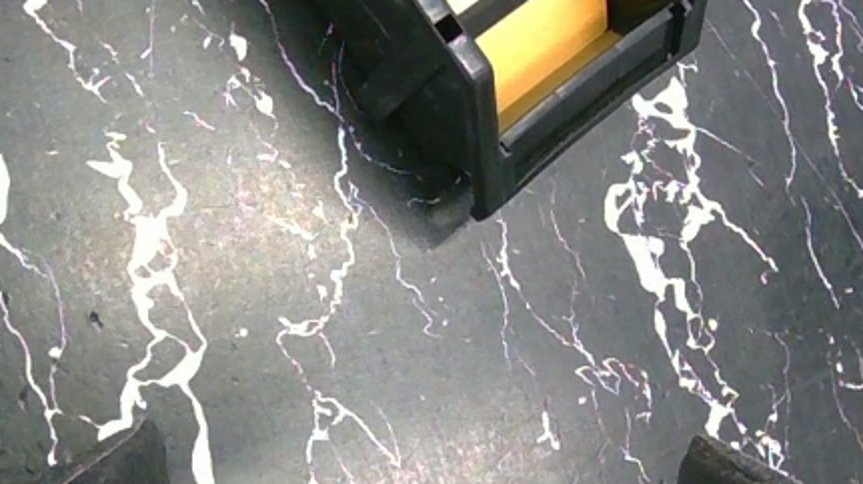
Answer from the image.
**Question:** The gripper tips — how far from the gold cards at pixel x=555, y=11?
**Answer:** 23 centimeters

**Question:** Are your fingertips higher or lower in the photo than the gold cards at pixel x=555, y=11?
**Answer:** lower

